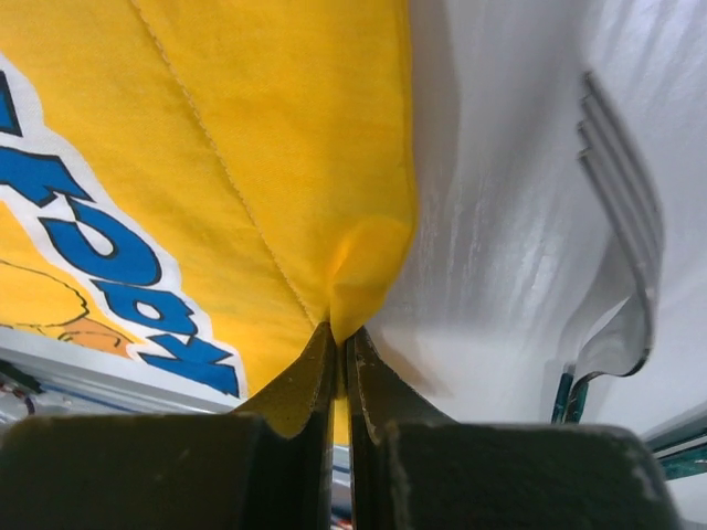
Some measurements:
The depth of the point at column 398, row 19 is 0.069 metres.
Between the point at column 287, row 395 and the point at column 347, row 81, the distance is 0.061 metres.
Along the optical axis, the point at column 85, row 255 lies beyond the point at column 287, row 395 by 0.077 metres.
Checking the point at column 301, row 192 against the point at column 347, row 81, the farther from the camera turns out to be the point at column 301, row 192.
